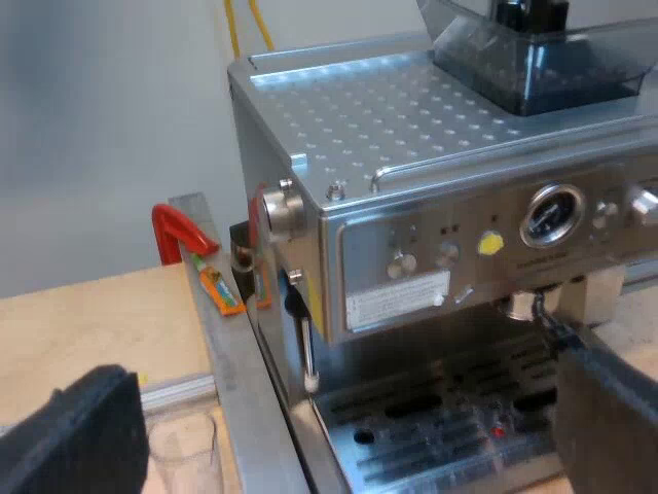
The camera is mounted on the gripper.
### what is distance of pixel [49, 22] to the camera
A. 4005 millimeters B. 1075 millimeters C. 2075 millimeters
B

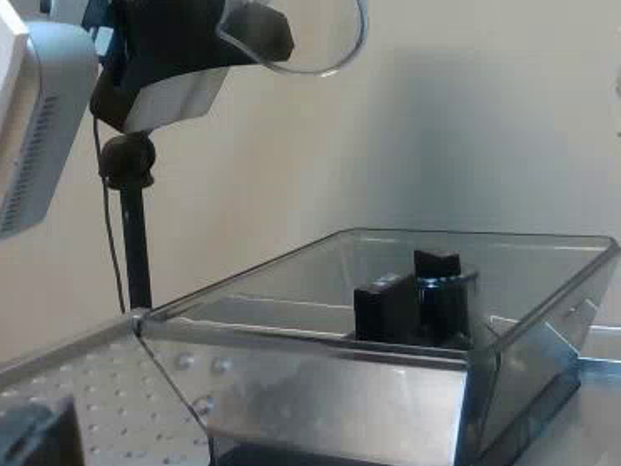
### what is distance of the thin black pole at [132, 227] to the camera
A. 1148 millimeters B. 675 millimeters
A

